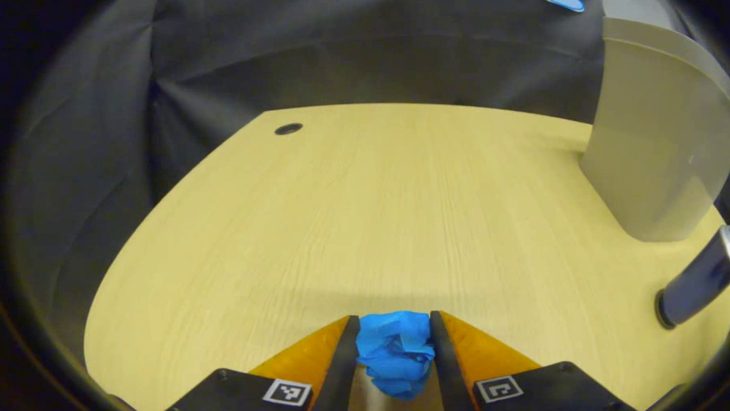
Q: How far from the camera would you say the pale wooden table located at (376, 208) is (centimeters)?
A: 26.9cm.
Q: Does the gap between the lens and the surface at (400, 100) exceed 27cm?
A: Yes.
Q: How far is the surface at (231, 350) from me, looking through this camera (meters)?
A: 0.155m.
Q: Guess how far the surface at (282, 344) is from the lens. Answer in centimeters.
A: 16.1cm.
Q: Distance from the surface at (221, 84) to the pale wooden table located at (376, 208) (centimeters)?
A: 62.5cm.
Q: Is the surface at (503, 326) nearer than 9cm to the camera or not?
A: No.
